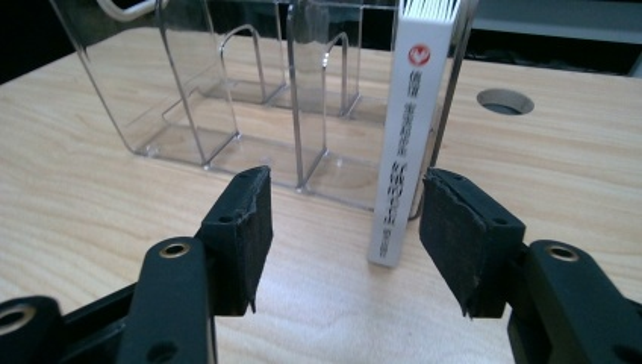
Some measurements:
- Distance from pixel column 565, row 41 to pixel column 462, row 106? (Unit: inches) Round it. Reply in plain English.
- Estimated: 71 inches.
- Need depth of pixel column 565, row 41 from the camera. (Unit: inches) Round it. Reply in plain English.
- Somewhere near 64 inches.
- Length of the straight line joining pixel column 274, row 21 and pixel column 277, row 320? (Unit: inches) Round it. Reply in plain English.
- Approximately 10 inches.
